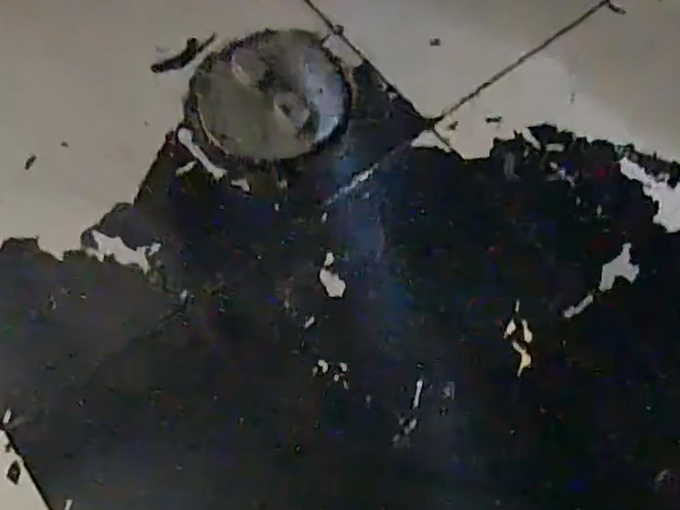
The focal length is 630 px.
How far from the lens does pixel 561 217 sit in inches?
20.40

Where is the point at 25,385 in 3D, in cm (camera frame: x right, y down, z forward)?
(-23.4, 9.7, 45.8)

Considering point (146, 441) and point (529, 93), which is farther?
point (529, 93)

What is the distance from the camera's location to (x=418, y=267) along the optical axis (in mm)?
499

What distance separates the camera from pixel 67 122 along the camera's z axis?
1.771 ft

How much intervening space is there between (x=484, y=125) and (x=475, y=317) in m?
0.174

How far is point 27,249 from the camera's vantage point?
50.3cm

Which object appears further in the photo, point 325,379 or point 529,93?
point 529,93

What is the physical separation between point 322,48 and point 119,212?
0.757 ft

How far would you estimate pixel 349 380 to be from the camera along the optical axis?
46.8 centimetres

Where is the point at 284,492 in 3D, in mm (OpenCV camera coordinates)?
(-39, 164, 434)

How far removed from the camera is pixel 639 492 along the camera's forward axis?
0.447 m

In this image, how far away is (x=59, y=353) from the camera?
46.6 cm

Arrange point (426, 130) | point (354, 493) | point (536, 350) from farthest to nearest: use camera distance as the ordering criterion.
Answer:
1. point (426, 130)
2. point (536, 350)
3. point (354, 493)

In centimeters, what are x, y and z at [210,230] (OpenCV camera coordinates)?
(-10.5, -2.0, 50.7)

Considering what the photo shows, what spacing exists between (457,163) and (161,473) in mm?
337

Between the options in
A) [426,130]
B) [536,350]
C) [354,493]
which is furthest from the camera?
[426,130]

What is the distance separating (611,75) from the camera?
573mm

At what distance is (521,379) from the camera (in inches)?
18.61

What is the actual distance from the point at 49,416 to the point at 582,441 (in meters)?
0.386

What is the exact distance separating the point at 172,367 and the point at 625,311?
0.348m

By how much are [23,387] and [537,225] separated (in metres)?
0.417

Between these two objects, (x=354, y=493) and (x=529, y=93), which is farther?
(x=529, y=93)
